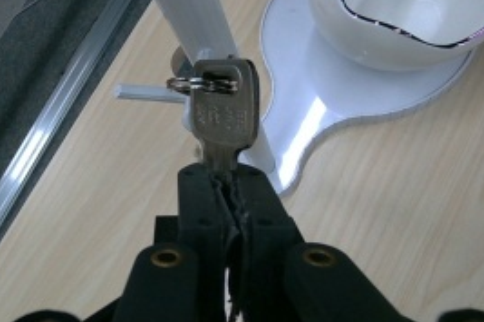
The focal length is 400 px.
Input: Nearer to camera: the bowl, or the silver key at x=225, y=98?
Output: the silver key
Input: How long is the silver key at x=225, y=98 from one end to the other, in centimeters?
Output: 3.1 centimetres
